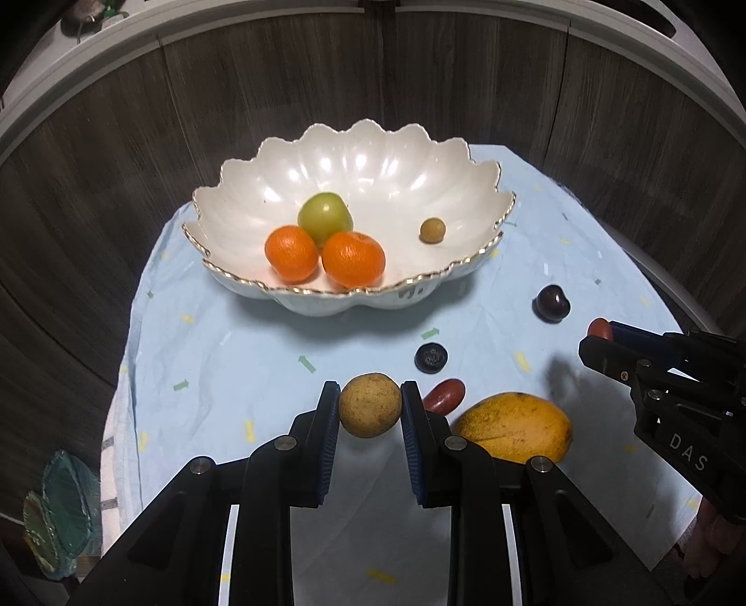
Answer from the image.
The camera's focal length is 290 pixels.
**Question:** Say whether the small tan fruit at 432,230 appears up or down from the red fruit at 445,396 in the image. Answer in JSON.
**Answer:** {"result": "up"}

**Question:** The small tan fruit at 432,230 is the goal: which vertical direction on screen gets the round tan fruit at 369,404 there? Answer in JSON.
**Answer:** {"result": "up"}

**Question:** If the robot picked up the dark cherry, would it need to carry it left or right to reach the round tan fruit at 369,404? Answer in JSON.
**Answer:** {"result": "left"}

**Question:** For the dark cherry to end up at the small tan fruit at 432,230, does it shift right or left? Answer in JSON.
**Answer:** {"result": "left"}

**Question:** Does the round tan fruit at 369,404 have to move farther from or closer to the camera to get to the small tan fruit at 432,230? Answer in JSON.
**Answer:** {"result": "farther"}

